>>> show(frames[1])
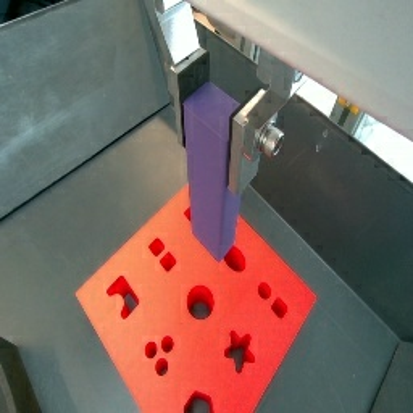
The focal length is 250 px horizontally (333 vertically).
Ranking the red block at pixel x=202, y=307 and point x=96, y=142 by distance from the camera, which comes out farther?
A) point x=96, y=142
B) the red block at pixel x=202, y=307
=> A
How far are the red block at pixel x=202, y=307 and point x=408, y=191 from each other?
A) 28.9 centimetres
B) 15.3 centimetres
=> A
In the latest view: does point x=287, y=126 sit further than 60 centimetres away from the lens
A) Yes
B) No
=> B
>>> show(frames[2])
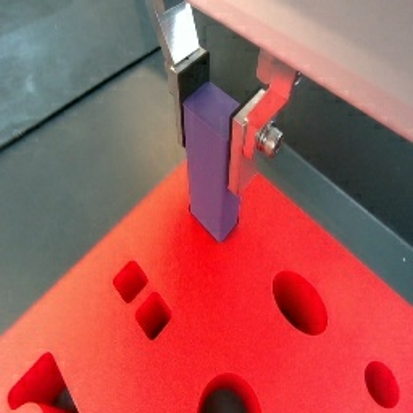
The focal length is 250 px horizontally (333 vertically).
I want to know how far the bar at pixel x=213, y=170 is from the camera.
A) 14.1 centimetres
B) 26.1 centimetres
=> A
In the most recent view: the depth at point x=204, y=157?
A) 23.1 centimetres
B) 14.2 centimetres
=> B
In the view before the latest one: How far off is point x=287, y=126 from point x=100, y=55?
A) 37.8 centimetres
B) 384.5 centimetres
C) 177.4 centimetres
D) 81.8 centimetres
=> A
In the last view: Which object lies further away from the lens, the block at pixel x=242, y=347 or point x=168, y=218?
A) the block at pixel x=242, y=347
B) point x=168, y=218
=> B
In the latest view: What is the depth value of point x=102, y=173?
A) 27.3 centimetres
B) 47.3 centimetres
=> A
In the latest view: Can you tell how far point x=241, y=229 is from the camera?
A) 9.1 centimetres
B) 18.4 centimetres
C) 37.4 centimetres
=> B
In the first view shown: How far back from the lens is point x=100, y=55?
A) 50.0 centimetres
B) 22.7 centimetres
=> A
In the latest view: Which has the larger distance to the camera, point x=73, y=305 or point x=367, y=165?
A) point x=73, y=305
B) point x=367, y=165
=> B
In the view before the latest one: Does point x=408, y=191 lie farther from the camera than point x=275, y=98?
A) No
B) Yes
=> B
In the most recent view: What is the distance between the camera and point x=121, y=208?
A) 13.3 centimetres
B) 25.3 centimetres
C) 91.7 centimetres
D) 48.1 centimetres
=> B
